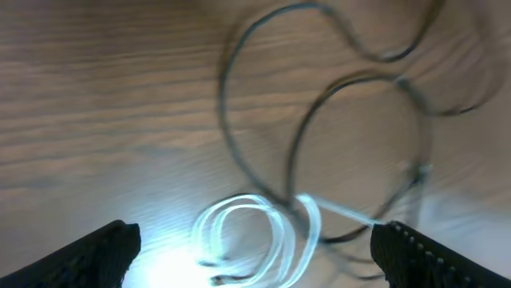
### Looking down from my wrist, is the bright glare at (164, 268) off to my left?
Yes

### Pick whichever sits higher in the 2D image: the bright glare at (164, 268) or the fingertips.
The fingertips

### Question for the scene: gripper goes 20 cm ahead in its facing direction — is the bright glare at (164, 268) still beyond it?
No

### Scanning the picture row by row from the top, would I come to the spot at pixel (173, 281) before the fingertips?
No

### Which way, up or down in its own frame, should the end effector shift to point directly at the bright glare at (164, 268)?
Down

